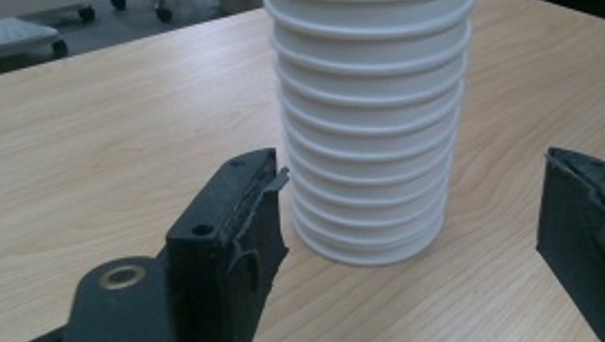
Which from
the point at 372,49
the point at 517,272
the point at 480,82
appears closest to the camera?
the point at 372,49

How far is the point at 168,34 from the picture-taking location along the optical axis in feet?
1.638

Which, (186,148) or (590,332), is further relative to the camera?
(186,148)

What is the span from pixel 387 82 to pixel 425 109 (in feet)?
0.076

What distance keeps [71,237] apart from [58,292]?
0.124 ft

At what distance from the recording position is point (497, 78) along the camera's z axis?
392 millimetres

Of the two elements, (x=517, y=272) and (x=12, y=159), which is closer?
(x=517, y=272)

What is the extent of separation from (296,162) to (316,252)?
0.178 ft

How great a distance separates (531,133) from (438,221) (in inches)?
5.24

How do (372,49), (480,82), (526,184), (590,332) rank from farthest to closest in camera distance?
(480,82) → (526,184) → (590,332) → (372,49)

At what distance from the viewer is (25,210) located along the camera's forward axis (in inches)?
11.82

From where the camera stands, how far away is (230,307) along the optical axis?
76 mm

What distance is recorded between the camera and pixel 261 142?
0.339 meters

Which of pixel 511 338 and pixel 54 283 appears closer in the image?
pixel 511 338

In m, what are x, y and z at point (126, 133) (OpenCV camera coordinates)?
(-0.124, -0.027, 0.359)

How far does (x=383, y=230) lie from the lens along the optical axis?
231mm

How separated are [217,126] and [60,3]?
4.103 ft

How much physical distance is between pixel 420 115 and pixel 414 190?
0.134 feet

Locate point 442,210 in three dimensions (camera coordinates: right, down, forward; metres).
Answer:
(0.074, 0.021, 0.247)

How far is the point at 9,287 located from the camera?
0.839ft

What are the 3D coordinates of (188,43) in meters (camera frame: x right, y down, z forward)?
(-0.109, -0.126, 0.481)

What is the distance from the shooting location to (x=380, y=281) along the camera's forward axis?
0.240 metres

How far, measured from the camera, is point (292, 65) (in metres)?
0.197
